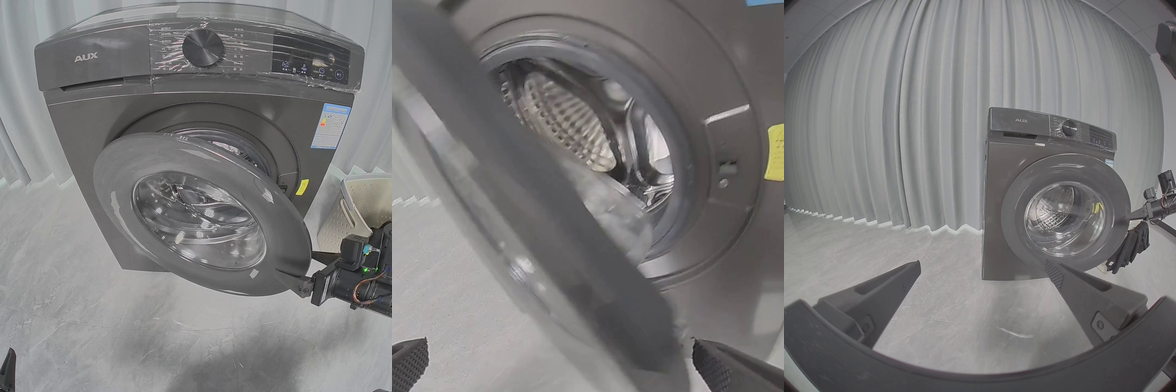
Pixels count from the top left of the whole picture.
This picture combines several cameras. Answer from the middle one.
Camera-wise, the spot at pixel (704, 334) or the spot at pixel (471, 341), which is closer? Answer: the spot at pixel (704, 334)
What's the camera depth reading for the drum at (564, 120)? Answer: approximately 25.5 inches
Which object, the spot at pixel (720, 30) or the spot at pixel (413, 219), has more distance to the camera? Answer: the spot at pixel (413, 219)
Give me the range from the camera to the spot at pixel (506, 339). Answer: approximately 27.2 inches
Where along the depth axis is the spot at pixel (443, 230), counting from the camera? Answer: approximately 49.5 inches
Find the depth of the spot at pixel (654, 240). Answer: approximately 13.8 inches
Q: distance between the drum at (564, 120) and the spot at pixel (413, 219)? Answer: approximately 51.3 inches
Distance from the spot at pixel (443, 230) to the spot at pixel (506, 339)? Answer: approximately 30.5 inches
